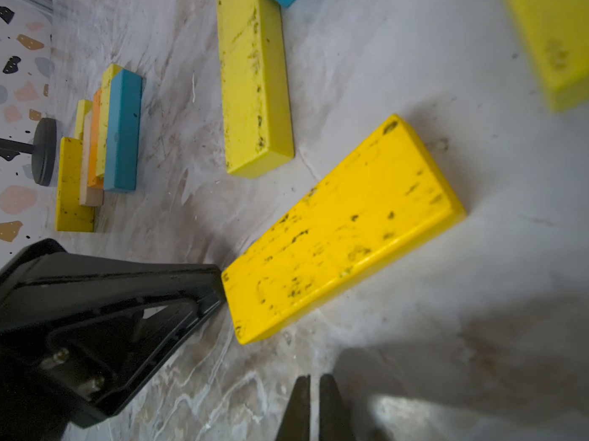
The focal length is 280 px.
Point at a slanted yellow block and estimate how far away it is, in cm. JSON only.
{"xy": [74, 216], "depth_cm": 29.2}
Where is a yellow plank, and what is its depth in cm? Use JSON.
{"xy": [249, 14], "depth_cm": 11.8}
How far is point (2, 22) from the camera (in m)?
0.58
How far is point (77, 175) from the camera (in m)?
0.29
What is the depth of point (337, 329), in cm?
9.8
